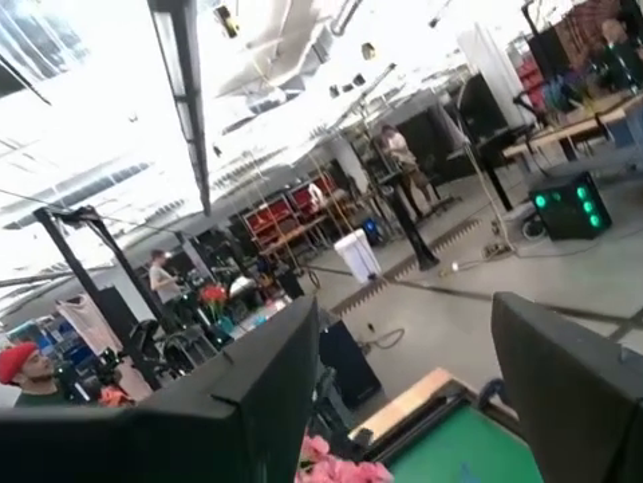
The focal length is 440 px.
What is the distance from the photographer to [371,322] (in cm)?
407.0

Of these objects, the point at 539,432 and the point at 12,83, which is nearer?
the point at 539,432

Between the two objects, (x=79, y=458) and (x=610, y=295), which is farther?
(x=610, y=295)

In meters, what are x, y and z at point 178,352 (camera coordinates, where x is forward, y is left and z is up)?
(2.546, 0.804, -0.628)

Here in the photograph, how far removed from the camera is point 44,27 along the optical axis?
2062mm

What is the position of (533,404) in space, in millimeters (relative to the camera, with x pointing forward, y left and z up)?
(83, -43, -33)

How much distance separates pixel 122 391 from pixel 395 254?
3.65 metres

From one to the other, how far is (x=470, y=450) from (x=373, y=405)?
6.864ft

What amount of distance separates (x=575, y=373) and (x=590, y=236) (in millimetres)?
3673

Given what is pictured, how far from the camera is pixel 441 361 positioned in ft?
8.94

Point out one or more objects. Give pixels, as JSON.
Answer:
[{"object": "red cap", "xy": [14, 368]}]

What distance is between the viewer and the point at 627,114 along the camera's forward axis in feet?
9.04

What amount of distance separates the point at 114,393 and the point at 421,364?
74.54 inches

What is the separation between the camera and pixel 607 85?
308.6cm

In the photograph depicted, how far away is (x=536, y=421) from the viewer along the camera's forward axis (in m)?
0.08

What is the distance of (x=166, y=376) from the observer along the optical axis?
245.0 cm

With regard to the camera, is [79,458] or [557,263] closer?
[79,458]

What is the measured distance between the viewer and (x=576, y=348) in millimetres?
70
